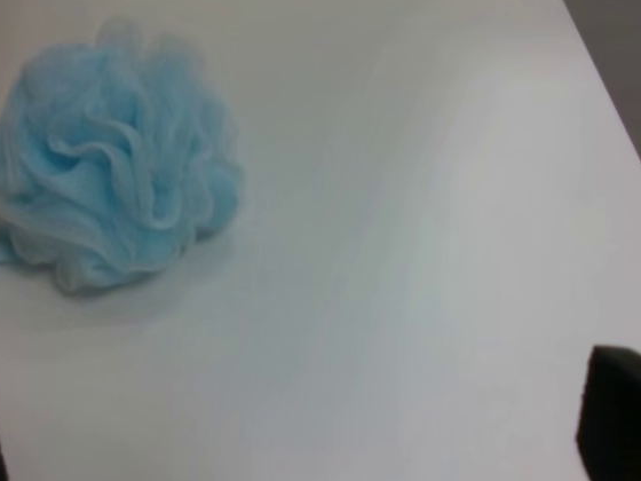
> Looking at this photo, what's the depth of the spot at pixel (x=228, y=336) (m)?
about 0.297 meters
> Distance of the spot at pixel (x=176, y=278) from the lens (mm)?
about 310 millimeters
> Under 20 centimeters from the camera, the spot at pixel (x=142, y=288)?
no
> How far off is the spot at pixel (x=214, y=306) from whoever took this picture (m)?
about 0.304 meters
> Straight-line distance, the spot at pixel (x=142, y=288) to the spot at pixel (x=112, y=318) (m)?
about 0.019 meters
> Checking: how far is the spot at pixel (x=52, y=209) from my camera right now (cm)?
about 26.6 centimeters
